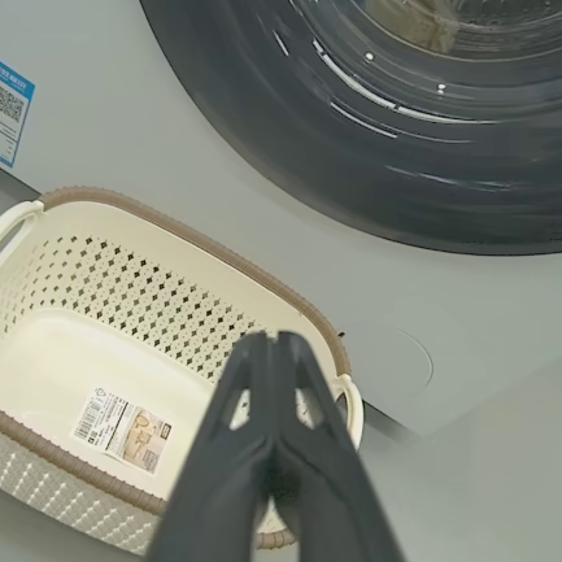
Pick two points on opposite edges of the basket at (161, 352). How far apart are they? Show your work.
True size ≈ 24.6 cm
Opposite edges: (67, 524), (220, 245)
Size in pixels = √((220 - 67)² + (524 - 245)²) = 318 px
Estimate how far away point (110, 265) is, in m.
0.567
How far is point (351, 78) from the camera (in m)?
0.462
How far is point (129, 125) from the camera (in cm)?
55.2
